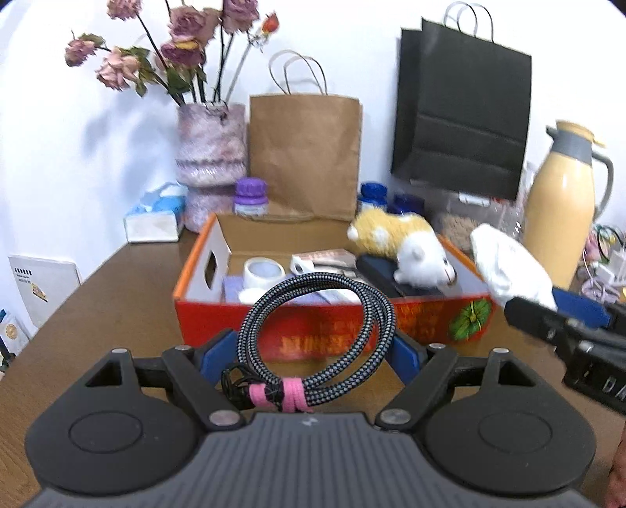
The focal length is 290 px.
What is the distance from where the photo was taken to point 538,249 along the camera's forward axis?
381 mm

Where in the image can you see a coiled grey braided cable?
[376,313]

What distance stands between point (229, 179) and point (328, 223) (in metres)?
0.19

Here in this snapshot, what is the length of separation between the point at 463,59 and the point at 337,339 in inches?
20.75

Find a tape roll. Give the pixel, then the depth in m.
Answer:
[262,272], 0.360 m

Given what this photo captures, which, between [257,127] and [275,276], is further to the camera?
[257,127]

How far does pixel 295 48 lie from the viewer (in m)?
0.47

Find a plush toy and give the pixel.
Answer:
(403, 242)

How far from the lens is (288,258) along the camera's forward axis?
45.2 centimetres

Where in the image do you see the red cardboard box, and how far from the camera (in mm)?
(333, 332), 247 mm

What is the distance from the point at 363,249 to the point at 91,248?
2.414ft

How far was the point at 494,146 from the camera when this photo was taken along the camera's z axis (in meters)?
0.45

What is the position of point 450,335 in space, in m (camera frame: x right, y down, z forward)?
(0.150, 0.080, 0.281)

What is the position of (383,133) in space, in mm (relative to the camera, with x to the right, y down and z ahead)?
(149, -264, 551)

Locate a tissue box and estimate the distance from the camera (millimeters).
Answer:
(155, 223), 458 millimeters

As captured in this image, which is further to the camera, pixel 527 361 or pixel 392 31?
pixel 392 31

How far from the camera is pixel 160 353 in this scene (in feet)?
0.82

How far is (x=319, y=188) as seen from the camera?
0.52 m

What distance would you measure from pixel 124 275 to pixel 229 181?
0.774 feet

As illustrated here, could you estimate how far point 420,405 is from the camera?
0.06 meters

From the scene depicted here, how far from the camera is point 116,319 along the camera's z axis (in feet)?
0.93

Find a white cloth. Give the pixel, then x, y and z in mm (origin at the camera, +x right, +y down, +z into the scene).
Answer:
(509,262), at (129, 1, 159)

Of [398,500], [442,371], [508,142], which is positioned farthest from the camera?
[508,142]
